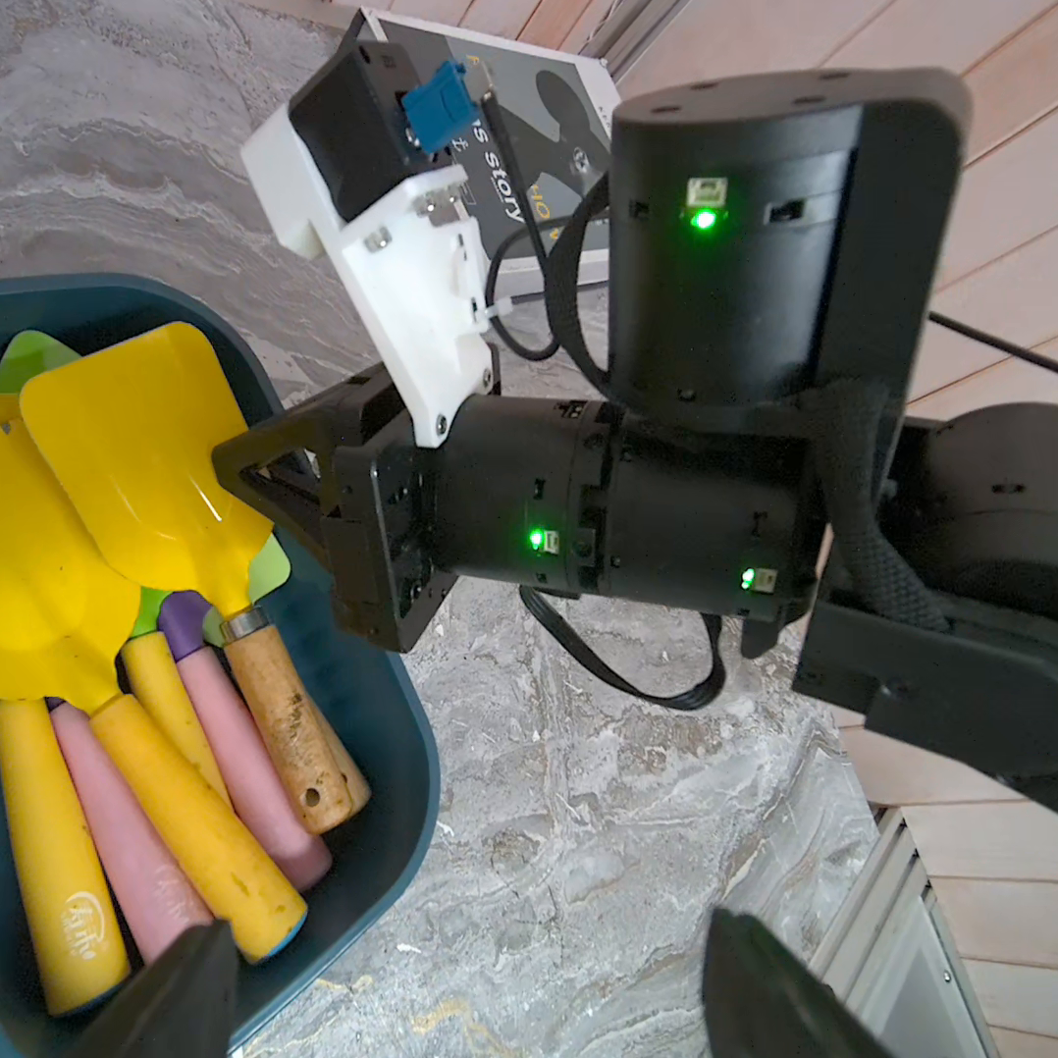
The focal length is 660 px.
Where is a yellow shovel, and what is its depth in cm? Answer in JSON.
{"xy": [130, 414], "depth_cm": 23.4}
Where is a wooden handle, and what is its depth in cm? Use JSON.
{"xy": [281, 705], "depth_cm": 26.0}
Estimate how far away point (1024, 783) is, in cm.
14.4
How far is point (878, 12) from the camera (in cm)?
49.6
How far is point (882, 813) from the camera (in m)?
0.631
